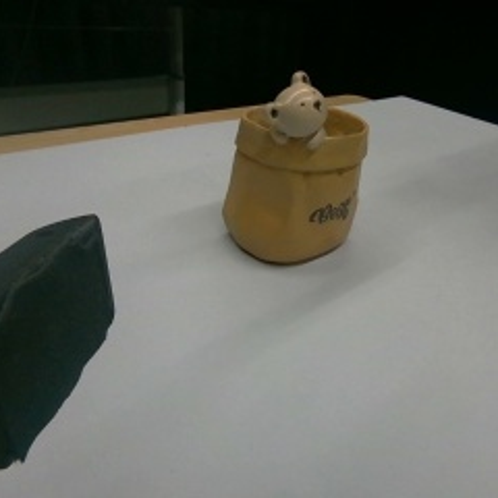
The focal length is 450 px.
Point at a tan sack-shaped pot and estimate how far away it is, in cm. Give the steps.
Position in the image: (293, 189)
Opposite edges: (234, 171), (356, 195)
Span in pixels = sqrt((356 - 234)^2 + (195 - 171)^2) = 124 px
Physical span: about 7.4 cm
Depth = focal length * physical span / span in pixels = 450 * 7.4 / 124 = 26.9 cm
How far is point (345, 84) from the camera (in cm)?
140.0
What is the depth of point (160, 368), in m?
0.195
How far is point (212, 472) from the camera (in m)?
0.157
